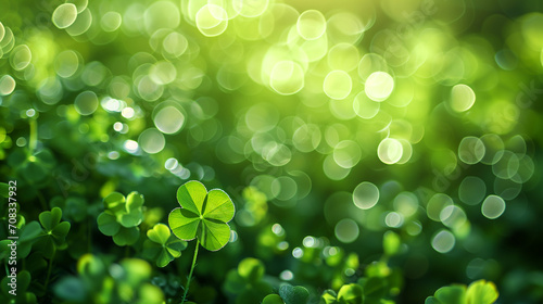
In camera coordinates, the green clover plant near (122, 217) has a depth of 10.4 inches.
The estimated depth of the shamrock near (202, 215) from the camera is 9.9 inches.
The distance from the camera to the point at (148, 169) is 12.5 inches.
